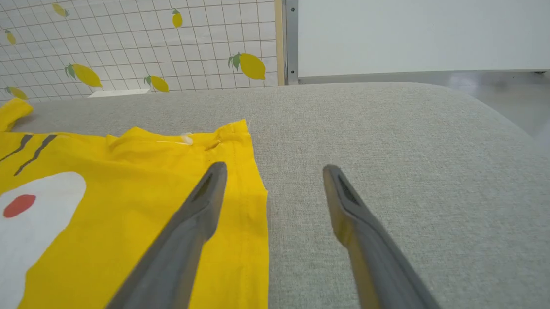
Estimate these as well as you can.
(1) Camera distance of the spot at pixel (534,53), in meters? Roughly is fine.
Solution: Roughly 0.89 meters from the viewpoint.
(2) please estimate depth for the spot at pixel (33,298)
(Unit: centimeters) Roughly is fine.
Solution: 12 centimeters.
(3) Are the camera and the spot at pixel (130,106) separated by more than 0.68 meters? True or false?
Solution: false
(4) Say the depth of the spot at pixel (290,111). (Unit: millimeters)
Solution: It's about 269 millimeters away.
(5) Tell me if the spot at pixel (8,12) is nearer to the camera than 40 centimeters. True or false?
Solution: false
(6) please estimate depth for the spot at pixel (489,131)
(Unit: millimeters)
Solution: 239 millimeters or so.
